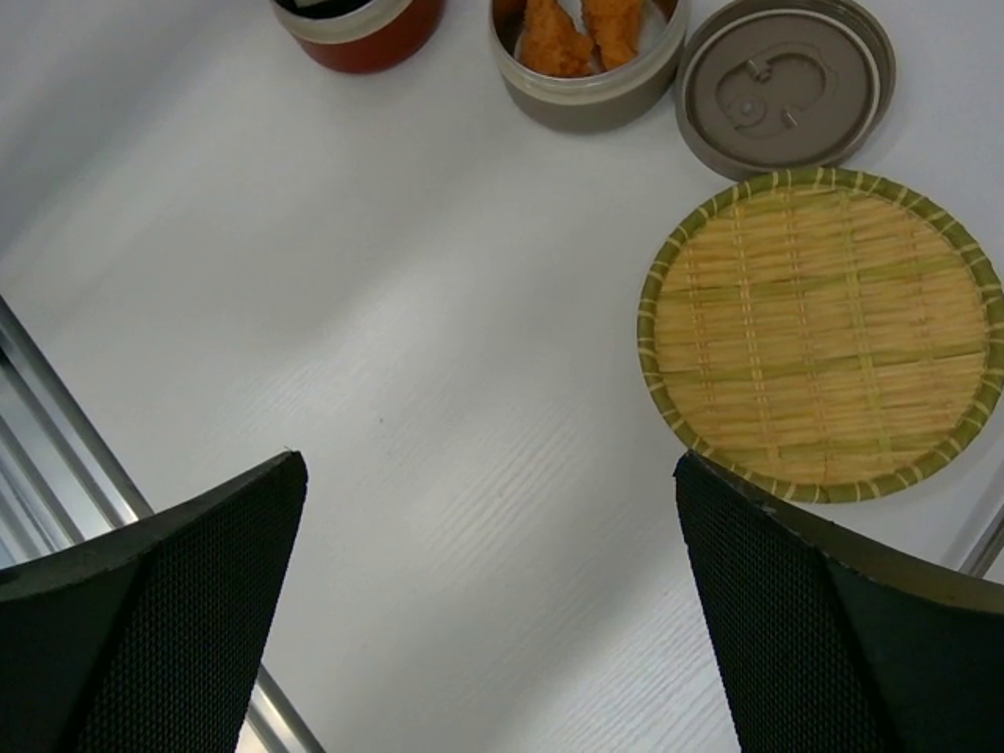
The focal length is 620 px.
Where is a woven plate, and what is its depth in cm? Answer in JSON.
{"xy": [821, 314], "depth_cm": 32.8}
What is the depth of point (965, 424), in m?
0.294
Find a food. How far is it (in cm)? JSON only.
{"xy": [552, 46], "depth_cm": 35.7}
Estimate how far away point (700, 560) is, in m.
0.135
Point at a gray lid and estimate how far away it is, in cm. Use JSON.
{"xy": [786, 85], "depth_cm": 35.8}
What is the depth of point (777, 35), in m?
0.362
